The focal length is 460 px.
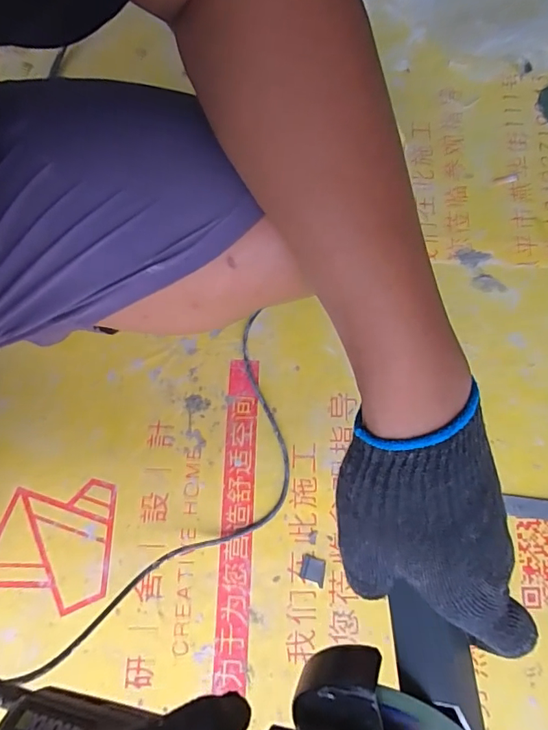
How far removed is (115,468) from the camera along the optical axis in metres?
0.674

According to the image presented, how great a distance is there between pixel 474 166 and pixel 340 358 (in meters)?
0.406

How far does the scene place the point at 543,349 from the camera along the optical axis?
27.35 inches

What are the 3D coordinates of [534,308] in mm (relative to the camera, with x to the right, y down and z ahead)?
(411, -91, 705)

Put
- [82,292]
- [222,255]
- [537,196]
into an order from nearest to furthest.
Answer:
[222,255]
[82,292]
[537,196]

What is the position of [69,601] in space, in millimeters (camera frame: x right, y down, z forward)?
(-269, 305, 647)

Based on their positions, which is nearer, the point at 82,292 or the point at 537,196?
the point at 82,292

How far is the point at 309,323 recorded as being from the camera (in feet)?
2.268

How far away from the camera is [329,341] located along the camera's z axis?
68.7 centimetres

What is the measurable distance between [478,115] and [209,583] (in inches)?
33.21

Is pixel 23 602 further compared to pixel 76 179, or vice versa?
pixel 23 602

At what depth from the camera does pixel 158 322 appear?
31.6cm

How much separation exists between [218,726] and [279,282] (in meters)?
0.247

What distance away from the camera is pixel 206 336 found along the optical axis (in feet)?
2.298

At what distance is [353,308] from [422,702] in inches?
7.75

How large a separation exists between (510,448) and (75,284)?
2.089 feet

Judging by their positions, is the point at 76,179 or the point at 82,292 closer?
the point at 76,179

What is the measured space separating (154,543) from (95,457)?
0.146 metres

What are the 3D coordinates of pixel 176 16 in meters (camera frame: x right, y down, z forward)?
(-0.050, -0.178, 0.216)

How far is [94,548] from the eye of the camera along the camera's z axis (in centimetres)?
65.7

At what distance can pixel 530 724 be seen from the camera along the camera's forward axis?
2.082 feet

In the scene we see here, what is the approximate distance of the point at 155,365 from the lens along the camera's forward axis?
68.8cm

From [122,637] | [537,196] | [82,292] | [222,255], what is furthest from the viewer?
[537,196]
